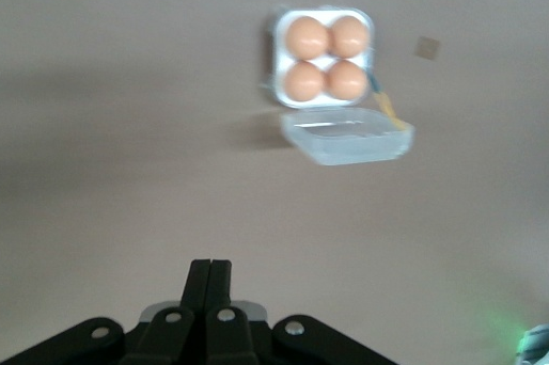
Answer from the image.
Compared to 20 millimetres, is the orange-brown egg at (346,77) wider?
yes
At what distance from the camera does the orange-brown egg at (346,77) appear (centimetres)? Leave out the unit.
41.5
